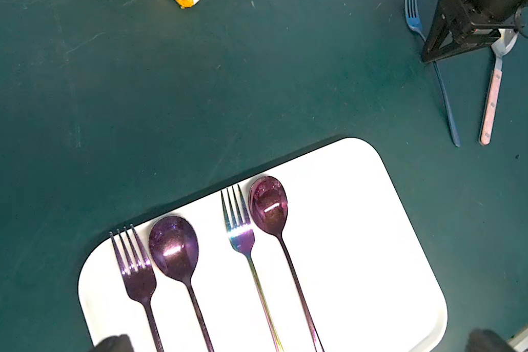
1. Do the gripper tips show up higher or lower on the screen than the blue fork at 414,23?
lower
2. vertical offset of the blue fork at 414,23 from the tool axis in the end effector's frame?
up 0.9cm
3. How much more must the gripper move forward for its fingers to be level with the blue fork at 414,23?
41.6cm
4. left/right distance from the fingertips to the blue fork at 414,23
right 15.4cm
